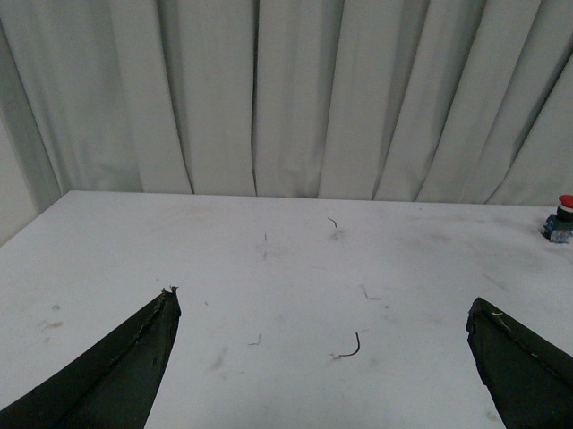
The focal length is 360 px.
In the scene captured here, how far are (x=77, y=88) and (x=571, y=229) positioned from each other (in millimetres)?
827

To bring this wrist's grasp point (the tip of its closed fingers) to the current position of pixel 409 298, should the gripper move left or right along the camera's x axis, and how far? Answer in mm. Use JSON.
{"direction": "right", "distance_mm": 153}

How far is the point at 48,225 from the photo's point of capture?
57.9 centimetres

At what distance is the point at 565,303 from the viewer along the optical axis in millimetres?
474

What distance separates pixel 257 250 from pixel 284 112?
0.748 ft

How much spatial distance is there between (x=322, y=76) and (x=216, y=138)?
0.203 metres

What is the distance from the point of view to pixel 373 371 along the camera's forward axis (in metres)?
0.372

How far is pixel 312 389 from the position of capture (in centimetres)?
35.1

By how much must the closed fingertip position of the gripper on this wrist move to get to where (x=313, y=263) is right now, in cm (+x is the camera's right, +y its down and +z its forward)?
(3.1, 4.3, 42.3)

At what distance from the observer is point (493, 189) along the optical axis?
2.206 feet

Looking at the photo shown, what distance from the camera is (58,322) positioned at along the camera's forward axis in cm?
40.9

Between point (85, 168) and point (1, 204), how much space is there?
150 millimetres

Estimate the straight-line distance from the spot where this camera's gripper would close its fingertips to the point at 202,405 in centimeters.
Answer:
29.0

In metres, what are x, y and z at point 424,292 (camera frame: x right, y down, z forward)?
(0.187, 0.099, 0.481)

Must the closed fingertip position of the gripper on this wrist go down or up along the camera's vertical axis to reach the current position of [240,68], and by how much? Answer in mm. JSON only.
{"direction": "up", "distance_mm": 248}

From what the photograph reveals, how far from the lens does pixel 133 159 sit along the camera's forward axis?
64.2cm

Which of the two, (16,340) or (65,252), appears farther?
(65,252)

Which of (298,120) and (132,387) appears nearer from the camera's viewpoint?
(132,387)

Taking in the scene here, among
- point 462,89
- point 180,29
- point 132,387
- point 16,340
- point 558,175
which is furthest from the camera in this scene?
point 558,175

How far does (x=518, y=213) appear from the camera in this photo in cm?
67.6

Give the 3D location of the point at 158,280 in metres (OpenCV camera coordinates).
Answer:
(-0.173, 0.082, 0.478)

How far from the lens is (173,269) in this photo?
1.638ft

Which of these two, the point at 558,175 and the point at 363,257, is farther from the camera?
the point at 558,175

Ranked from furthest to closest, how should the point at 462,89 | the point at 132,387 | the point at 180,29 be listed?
the point at 462,89 → the point at 180,29 → the point at 132,387

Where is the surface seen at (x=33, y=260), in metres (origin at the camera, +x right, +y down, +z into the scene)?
(-0.361, 0.059, 0.503)

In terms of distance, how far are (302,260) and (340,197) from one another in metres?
0.203

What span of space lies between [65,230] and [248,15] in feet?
1.424
